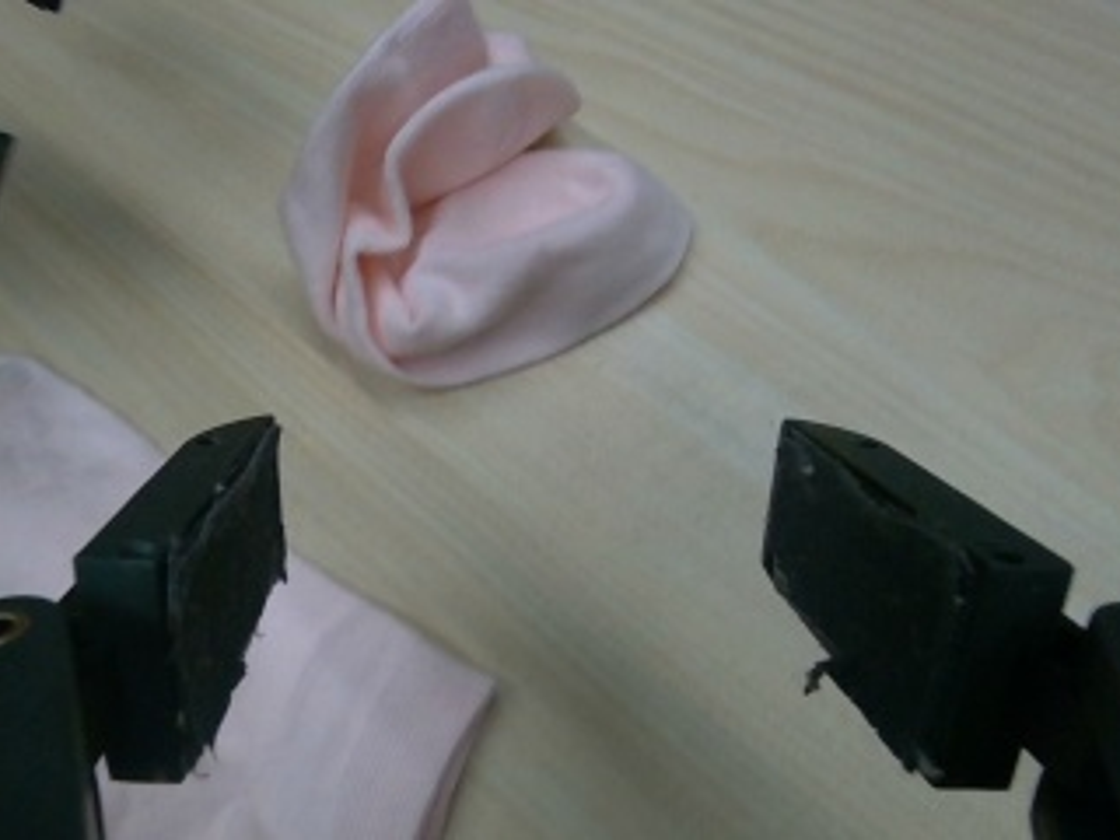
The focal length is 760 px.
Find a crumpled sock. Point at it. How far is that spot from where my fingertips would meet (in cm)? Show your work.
Where the fingertips would meet: at (517, 463), depth ≈ 11.2 cm
Crumpled sock: at (488, 225), depth ≈ 17.4 cm
Forward = object depth − fingertip depth = 17.4 − 11.2 = 6.2 cm
Right of the fingertips ≈ -0.2 cm
Down from the fingertips ≈ -5.1 cm
Total distance = √(forward² + right² + down²) = √(6.2² + (-0.2)² + (-5.1)²) = 8.0 cm
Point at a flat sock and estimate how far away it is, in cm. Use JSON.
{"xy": [15, 474], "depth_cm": 18.1}
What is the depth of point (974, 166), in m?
0.181
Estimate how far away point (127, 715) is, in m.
0.066
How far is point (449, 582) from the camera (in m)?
0.159
